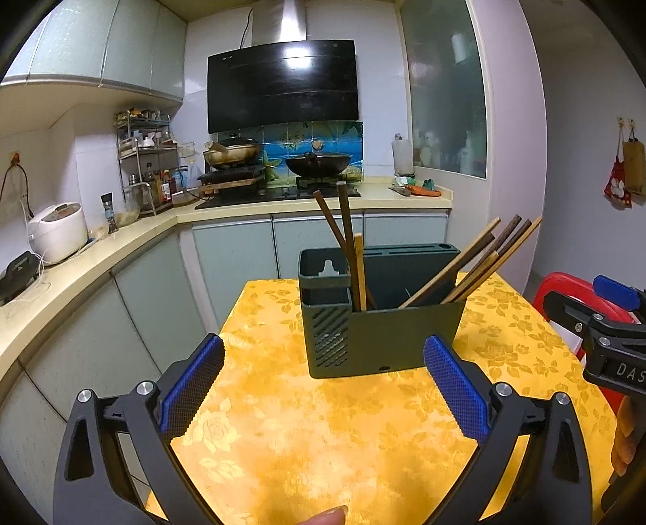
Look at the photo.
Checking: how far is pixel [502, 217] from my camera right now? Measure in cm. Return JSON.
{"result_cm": 69.1}
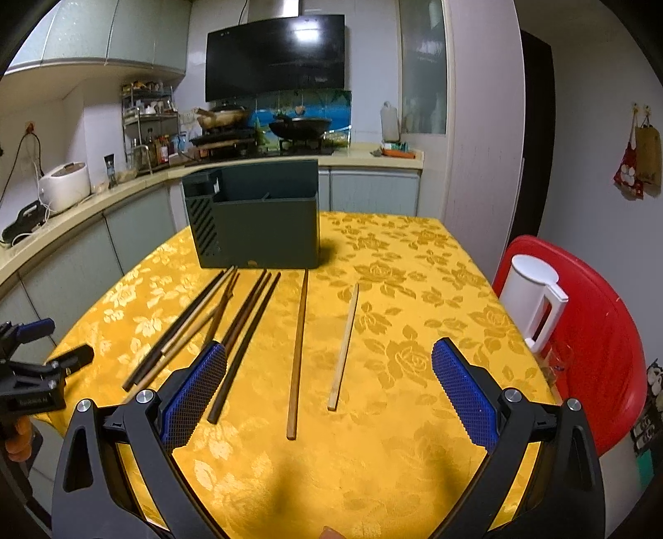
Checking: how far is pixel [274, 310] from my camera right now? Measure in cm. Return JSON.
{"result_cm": 31.5}
